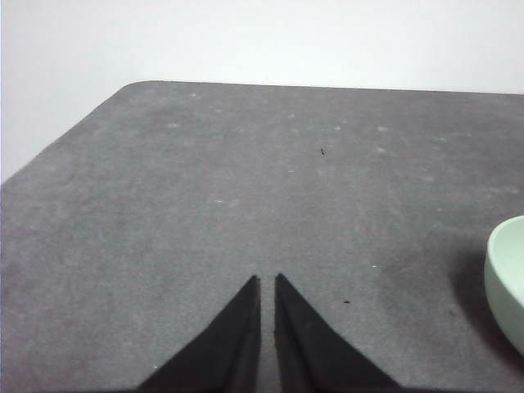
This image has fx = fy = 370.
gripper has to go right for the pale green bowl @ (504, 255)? yes
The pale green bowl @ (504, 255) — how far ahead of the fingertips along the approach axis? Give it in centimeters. Approx. 12.2 cm.
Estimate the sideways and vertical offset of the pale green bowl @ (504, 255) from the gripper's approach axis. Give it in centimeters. 16.2 cm to the right, 5.7 cm down.
